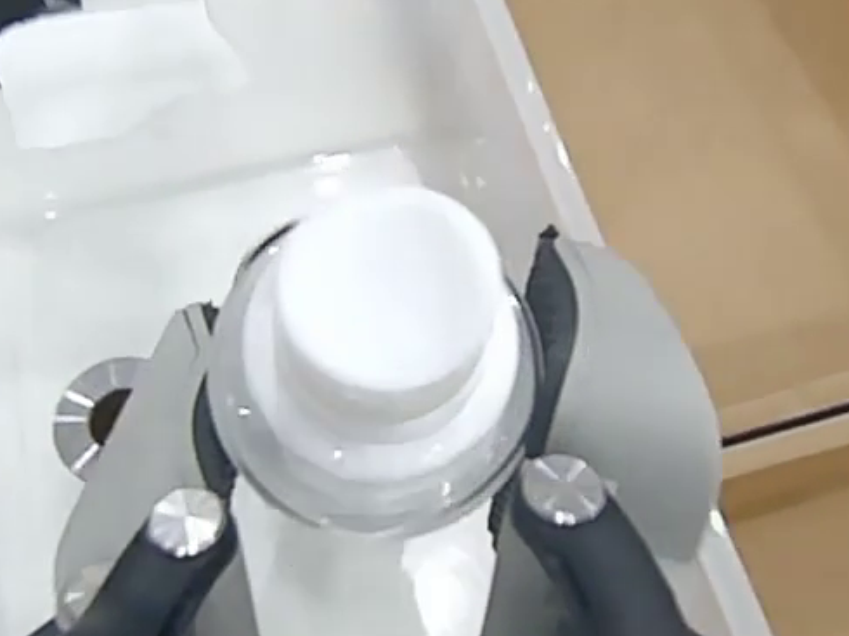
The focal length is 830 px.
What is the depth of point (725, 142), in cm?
33.2
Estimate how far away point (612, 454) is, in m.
0.101
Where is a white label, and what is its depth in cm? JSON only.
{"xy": [113, 75], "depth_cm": 26.3}
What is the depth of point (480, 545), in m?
0.268
